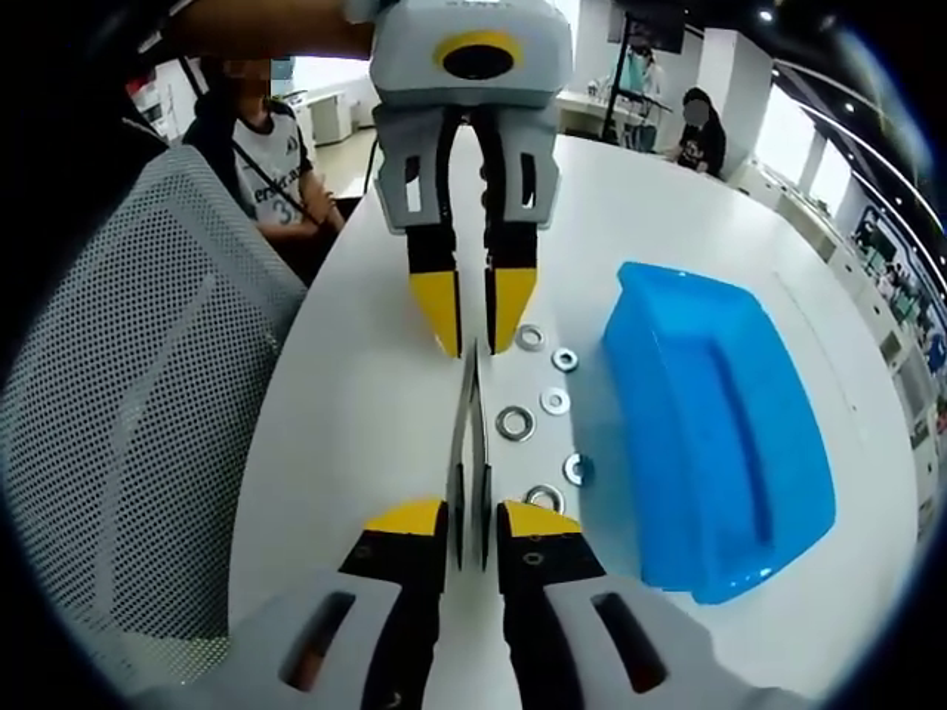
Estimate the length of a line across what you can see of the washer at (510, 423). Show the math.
True size ≈ 1.9 cm
Edge pixels: (496, 423), (533, 423)
Apparent size = 533 − 496 = 37 px
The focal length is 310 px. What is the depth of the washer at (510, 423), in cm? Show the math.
Depth = focal length × true size ÷ apparent size = 310 × 1.9 ÷ 37 = 15.9 cm
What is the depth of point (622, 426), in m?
0.15
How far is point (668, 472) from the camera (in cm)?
10.6
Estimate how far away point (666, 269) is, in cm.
15.4
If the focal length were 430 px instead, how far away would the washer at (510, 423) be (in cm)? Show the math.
Depth = focal length × true size ÷ apparent size = 430 × 1.9 ÷ 37 = 22.1 cm
